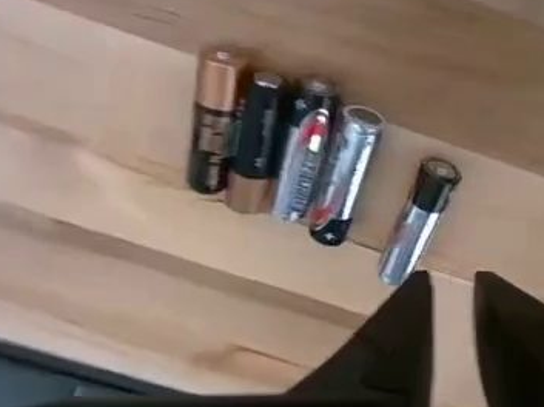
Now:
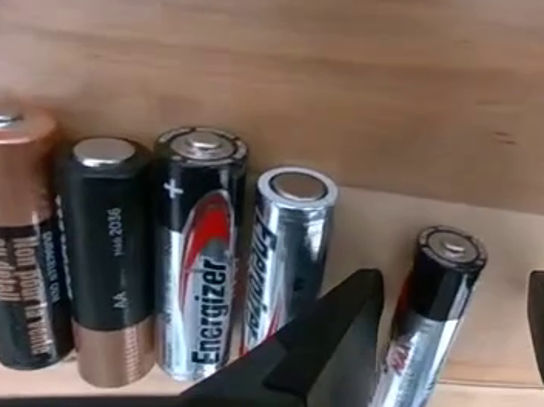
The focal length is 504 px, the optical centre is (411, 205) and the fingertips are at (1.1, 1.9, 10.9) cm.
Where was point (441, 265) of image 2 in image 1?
[433, 177]
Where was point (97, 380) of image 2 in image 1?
[234, 207]
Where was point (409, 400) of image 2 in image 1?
[403, 265]
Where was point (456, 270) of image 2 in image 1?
[441, 182]
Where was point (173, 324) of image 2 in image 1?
[282, 182]
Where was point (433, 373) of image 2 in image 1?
[420, 250]
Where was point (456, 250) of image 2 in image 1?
[443, 171]
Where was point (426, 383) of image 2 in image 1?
[415, 255]
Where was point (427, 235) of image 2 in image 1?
[427, 160]
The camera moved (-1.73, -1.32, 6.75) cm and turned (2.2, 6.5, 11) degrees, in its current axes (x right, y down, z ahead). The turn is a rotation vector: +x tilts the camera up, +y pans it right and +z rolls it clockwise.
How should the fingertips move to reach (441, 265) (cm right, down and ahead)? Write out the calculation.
Same point in image 1: (433, 177)
Lens distortion: small
Without the rotation = (433, 177) rotated by (-2.2, -6.5, -11) degrees = (372, 198)
Shift in x = 372 - 441 = -69 px
Pixels from centre = 372 - 411 = -39 px
Depth = (focal length × move right - pixels from centre × move ahead) / shift = (504 × (-1.73) - (-39) × 6.75) / (-69) = (-871.92 - (-263.25)) / (-69) = -608.67 / (-69) = 8.8 cm
Right of the camera = (x - centre x) × depth / focal length = (441 - 411) × 8.8 / 504 = 0.5 cm
Down from the camera = (y - centre y) × depth / focal length = (265 - 205) × 8.8 / 504 = 1.0 cm
From the fingertips = (right, down, depth) - fingertips = (0.5, 1.0, 8.8) - (1.1, 1.9, 10.9) = (-0.6, -0.9, -2.1) cm
Between the fingers? maybe
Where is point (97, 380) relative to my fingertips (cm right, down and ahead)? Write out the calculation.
Same point in image 1: (234, 207)
Lens distortion: small
Without the rotation = (234, 207) rotated by (-2.2, -6.5, -11) degrees = (172, 268)
Shift in y = 268 - 380 = -112 px
Pixels from centre = 268 - 205 = 63 px
Depth = (focal length × move down - pixels from centre × move ahead) / shift = (504 × (-1.32) - 63 × 6.75) / (-112) = (-665.28 - 425.25) / (-112) = -1090.53 / (-112) = 9.7 cm
Right of the camera = (x - centre x) × depth / focal length = (97 - 411) × 9.7 / 504 = -6.0 cm
Down from the camera = (y - centre y) × depth / focal length = (380 - 205) × 9.7 / 504 = 3.4 cm
From the fingertips = (right, down, depth) - fingertips = (-6.0, 3.4, 9.7) - (1.1, 1.9, 10.9) = (-7.1, 1.5, -1.2) cm
Between the fingers? no
